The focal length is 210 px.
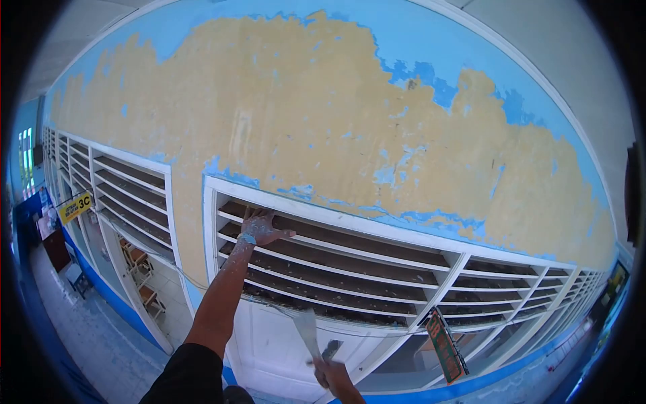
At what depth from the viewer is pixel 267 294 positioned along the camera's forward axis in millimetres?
736

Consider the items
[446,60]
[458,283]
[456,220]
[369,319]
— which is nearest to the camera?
[446,60]

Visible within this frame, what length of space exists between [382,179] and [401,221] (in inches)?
5.01

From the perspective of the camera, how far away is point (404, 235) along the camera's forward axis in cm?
54.4

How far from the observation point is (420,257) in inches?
24.30

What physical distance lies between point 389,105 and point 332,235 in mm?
409

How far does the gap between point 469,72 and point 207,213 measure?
87.4cm

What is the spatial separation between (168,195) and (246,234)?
14.98 inches

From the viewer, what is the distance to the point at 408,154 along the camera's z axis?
46.5cm

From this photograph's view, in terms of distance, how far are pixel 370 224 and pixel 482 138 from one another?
39.7cm

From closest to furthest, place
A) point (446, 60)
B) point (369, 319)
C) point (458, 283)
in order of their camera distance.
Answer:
point (446, 60) → point (458, 283) → point (369, 319)

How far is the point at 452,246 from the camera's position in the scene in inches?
21.33

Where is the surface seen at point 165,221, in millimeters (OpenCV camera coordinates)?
(-652, 106, 655)

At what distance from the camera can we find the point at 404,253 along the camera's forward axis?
62.7cm

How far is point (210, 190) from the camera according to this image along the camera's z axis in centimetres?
55.5

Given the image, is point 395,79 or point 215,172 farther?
point 215,172

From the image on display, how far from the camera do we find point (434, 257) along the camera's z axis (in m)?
0.623

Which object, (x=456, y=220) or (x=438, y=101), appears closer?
(x=438, y=101)

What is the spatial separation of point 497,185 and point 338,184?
48.7 centimetres

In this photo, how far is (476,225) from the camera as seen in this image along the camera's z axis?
510mm

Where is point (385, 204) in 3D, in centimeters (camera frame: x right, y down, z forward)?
(15.2, 2.3, 51.1)

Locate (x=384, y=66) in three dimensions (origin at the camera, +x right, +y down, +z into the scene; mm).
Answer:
(138, -302, 401)

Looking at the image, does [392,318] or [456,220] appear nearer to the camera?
[456,220]
